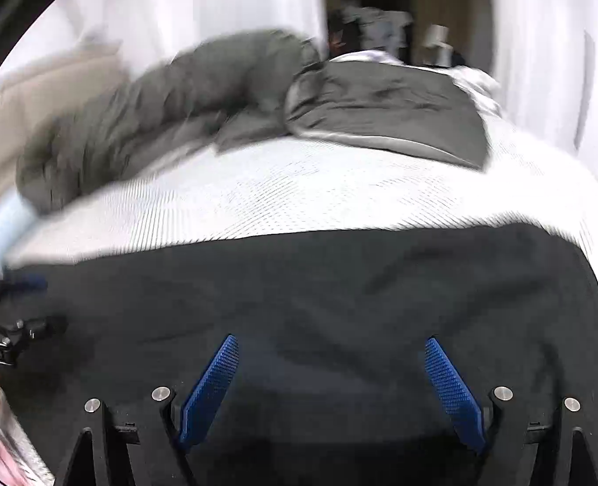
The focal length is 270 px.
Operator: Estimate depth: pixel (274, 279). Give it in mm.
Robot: It's roughly 204 mm from the lens.
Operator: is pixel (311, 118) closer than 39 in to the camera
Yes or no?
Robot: yes
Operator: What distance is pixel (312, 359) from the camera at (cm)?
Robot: Roughly 15.0 cm.
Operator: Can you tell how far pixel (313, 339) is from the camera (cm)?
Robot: About 16.0 cm from the camera.
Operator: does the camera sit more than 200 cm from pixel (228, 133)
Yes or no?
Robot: no
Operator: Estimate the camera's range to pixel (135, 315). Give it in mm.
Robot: About 187 mm from the camera.
